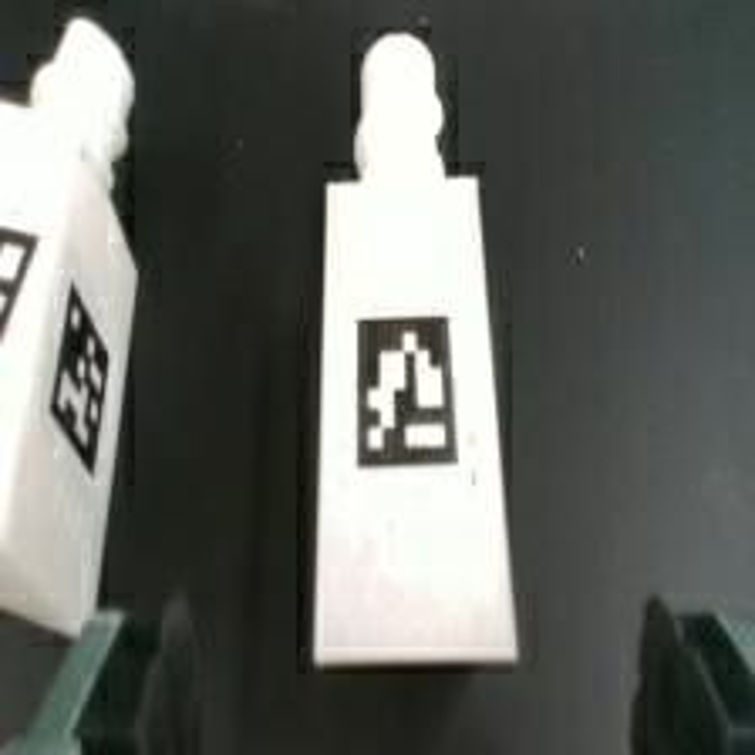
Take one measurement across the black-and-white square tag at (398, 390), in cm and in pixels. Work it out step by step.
Physical size ≈ 1.8 cm
Opposite edges: (358, 390), (449, 390)
Size in pixels = 449 - 358 = 91 px
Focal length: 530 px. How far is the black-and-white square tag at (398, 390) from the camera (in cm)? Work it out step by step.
Distance = focal length * physical size / size in pixels = 530 * 1.8 / 91 = 10.5 cm
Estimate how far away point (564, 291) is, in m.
0.15
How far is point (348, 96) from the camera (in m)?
0.18
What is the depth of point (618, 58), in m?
0.18
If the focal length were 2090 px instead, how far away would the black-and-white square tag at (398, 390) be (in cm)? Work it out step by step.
Distance = focal length * physical size / size in pixels = 2090 * 1.8 / 91 = 41.3 cm
